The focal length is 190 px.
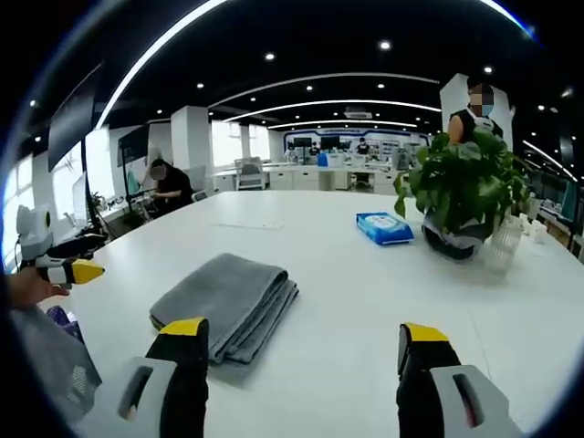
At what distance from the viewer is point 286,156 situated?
18.946 ft

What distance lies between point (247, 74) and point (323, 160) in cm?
231.1

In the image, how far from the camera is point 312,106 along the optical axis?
4.939 metres

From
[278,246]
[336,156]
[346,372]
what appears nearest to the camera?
[346,372]

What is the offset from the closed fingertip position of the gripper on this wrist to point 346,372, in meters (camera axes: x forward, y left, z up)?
(0.041, -0.039, -0.097)

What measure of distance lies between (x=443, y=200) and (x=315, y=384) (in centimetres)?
38.3

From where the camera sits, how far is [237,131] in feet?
17.891

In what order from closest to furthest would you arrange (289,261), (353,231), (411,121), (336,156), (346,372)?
(346,372) < (289,261) < (353,231) < (336,156) < (411,121)

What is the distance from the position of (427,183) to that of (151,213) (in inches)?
99.30

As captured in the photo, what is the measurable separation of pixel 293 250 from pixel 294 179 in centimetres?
246.3

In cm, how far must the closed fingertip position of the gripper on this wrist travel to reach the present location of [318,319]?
13.8

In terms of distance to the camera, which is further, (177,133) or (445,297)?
(177,133)

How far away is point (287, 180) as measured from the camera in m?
2.789

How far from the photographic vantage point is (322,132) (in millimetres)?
5547

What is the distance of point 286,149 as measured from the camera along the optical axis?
229.35 inches

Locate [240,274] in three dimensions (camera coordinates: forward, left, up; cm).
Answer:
(28.9, 9.4, -6.3)

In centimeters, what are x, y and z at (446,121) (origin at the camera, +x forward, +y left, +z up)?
(242.4, -281.0, 216.2)

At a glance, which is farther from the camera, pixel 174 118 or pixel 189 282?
pixel 174 118

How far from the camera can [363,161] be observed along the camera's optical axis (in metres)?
3.065

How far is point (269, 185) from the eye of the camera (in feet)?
9.772

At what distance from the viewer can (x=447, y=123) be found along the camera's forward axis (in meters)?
2.400

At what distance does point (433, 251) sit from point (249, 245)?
1.543 feet

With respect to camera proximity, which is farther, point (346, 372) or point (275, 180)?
point (275, 180)

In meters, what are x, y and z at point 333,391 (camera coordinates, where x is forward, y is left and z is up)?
(0.147, -0.034, -0.162)

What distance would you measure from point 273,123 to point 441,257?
256.20 inches

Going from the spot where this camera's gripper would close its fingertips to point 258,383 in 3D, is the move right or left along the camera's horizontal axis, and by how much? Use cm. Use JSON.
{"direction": "left", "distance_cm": 5.6}

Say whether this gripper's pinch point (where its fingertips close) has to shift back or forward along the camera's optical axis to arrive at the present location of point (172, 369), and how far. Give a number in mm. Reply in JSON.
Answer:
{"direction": "back", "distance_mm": 78}
